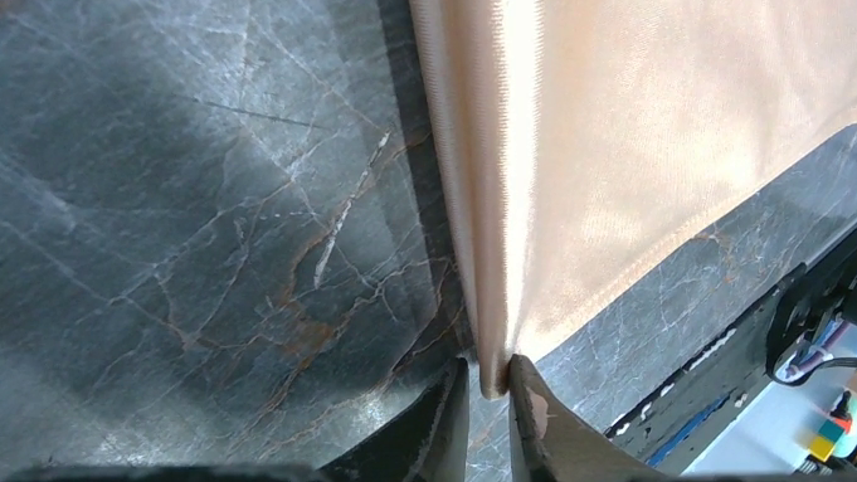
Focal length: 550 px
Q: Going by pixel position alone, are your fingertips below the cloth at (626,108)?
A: Yes.
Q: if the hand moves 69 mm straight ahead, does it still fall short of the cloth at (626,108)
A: no
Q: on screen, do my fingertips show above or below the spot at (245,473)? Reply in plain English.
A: The fingertips appear above the spot at (245,473) in the photo.
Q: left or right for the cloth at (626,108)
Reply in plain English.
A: For alignment with the cloth at (626,108), the direction of travel is right.
